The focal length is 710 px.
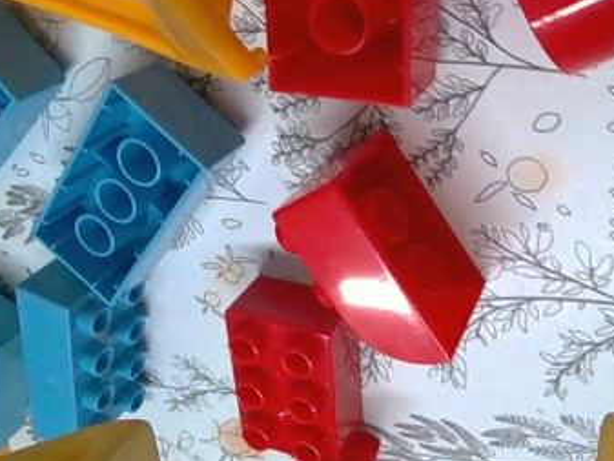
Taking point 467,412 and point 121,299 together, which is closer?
point 467,412

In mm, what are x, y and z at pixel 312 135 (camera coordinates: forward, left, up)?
(181, -2, 24)

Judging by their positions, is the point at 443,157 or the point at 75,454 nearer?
the point at 75,454

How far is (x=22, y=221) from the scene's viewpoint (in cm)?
24.9

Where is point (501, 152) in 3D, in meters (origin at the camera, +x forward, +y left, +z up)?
(0.160, -0.045, 0.018)

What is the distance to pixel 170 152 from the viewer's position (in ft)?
0.590

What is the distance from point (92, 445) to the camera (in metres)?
0.086

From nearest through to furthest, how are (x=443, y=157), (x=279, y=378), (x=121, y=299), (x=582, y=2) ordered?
(x=582, y=2) < (x=443, y=157) < (x=279, y=378) < (x=121, y=299)

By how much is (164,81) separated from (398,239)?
2.85 inches

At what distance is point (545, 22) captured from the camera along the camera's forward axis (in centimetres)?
12.3

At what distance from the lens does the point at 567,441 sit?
191 mm

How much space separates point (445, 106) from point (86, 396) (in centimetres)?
14.5

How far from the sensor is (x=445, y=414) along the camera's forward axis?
206 millimetres

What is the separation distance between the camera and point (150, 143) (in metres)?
0.177

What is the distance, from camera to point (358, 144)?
17.6cm

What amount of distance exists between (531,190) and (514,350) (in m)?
0.047

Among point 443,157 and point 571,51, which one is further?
point 443,157

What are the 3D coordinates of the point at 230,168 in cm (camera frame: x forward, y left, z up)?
(19.8, 2.1, 1.7)

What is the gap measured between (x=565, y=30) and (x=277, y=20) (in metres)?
0.057

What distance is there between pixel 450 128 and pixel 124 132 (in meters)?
0.084

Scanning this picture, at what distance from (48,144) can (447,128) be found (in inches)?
5.07

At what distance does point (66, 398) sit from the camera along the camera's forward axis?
229 millimetres

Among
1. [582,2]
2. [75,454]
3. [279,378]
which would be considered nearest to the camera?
[75,454]
